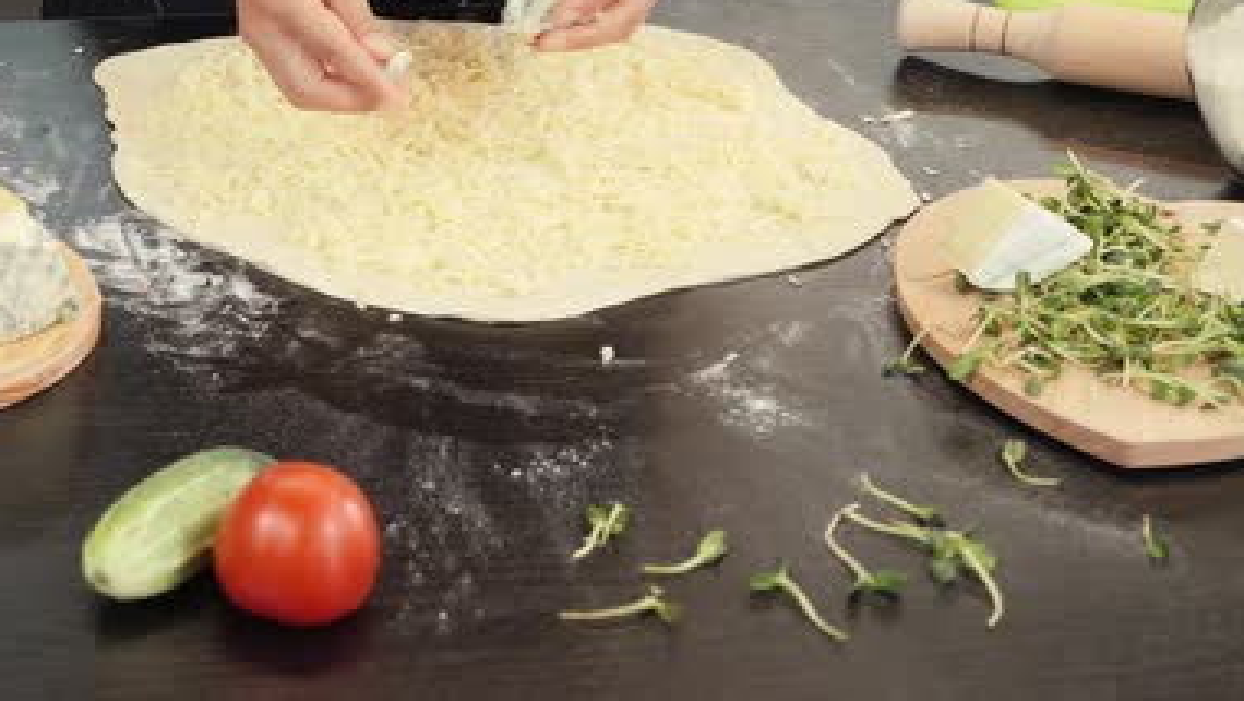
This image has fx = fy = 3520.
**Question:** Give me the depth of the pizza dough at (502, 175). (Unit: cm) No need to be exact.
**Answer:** 182 centimeters.

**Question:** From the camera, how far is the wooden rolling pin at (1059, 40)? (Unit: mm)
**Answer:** 1959 millimeters.

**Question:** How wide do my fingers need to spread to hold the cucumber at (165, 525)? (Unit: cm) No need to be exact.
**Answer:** 4 centimeters.

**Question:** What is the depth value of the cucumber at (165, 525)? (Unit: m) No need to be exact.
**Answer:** 1.45 meters.

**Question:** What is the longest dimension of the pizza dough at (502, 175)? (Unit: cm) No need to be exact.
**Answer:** 41 centimeters.

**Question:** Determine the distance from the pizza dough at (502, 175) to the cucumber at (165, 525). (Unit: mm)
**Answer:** 423 millimeters.

